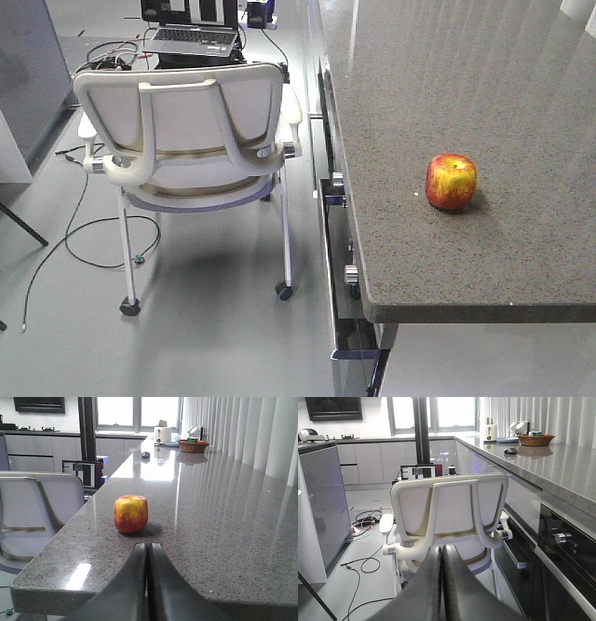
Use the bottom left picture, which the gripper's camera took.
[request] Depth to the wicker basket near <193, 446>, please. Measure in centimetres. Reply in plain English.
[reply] Depth: 167.4 centimetres.
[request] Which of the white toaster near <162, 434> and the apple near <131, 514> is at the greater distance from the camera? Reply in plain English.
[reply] Looks like the white toaster.
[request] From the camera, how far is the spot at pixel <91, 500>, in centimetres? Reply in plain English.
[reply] Estimated at 63.0 centimetres.
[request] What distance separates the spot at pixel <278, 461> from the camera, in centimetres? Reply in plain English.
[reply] About 94.9 centimetres from the camera.
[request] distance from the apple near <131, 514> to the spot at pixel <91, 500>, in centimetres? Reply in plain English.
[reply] Approximately 24.5 centimetres.
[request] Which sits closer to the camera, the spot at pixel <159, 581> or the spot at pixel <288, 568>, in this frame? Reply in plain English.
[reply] Looks like the spot at pixel <159, 581>.
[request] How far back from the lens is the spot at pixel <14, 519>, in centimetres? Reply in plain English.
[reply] Around 89.3 centimetres.
